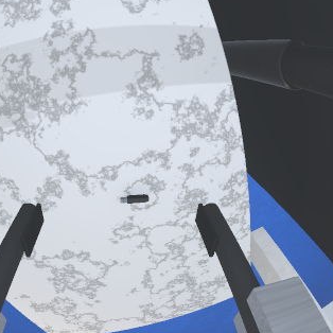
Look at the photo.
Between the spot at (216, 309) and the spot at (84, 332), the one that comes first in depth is the spot at (84, 332).
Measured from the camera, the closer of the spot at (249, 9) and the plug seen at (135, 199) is the plug seen at (135, 199).
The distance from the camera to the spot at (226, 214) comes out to 488 millimeters.
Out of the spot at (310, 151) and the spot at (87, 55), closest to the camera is the spot at (87, 55).
